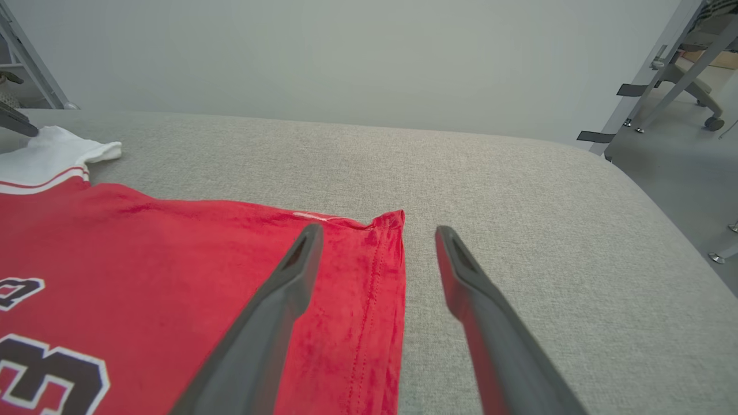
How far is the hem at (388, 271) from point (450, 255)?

approximately 10.3 cm

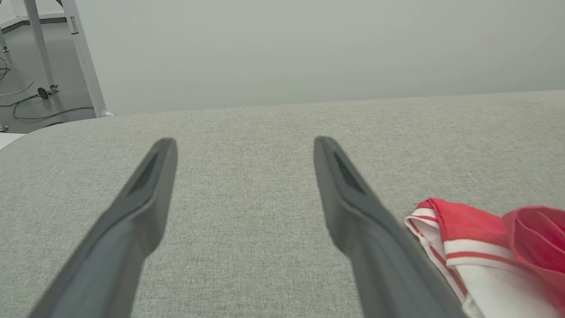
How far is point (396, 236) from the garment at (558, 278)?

approximately 17.4 cm

